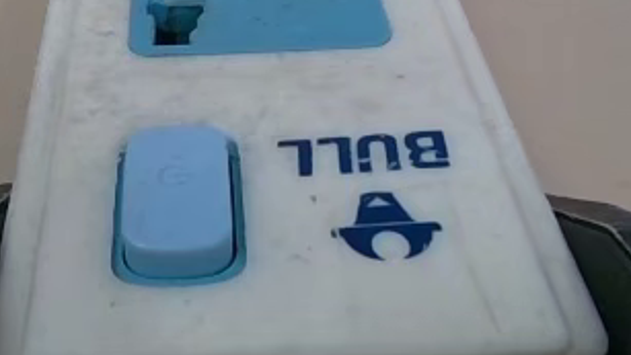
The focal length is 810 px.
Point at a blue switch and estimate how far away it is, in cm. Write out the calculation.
Location: (175, 204)
Opposite edges: (116, 204), (239, 204)
Span in the image = 239 − 116 = 123 px
True span ≈ 1.1 cm
Depth = focal length × true span / span in the image = 810 × 1.1 / 123 = 7.2 cm
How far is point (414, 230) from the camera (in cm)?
7.6
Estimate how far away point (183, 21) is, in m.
0.104
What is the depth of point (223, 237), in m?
0.073
